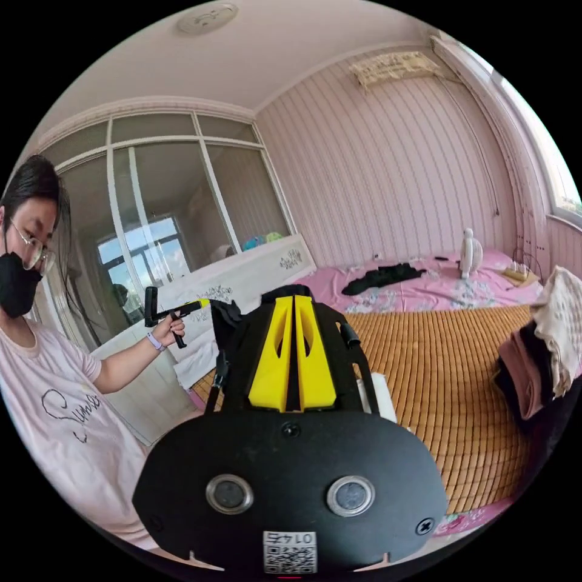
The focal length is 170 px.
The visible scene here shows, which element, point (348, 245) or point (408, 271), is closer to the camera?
point (408, 271)

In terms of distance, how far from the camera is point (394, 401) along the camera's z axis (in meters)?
0.462

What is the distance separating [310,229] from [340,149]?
101.6cm

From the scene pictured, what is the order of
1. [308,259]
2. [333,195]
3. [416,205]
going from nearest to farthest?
1. [416,205]
2. [333,195]
3. [308,259]

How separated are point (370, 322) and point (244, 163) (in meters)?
2.103

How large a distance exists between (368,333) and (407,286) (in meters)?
0.580

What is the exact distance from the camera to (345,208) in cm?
166.2

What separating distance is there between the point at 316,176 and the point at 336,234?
2.355ft

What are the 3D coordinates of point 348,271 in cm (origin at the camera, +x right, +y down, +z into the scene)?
(64.1, -26.0, 176.4)

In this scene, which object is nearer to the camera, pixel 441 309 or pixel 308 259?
pixel 441 309

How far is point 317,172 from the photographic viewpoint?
1590mm

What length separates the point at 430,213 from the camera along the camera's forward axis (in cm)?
115.8

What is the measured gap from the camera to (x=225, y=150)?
1409mm

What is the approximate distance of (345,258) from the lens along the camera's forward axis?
1977 mm

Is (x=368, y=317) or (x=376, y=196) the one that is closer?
(x=368, y=317)

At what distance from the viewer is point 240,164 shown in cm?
158.2

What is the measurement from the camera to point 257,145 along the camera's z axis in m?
1.616

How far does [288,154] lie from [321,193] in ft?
2.166

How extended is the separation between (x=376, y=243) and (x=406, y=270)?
551mm

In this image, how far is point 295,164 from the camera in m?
1.664

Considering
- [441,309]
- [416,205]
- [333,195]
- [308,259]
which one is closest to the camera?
[441,309]

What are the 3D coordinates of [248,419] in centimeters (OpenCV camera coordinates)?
(-1.3, 4.0, 4.6)

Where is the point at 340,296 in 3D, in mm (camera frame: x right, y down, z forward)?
(421, 2, 1372)
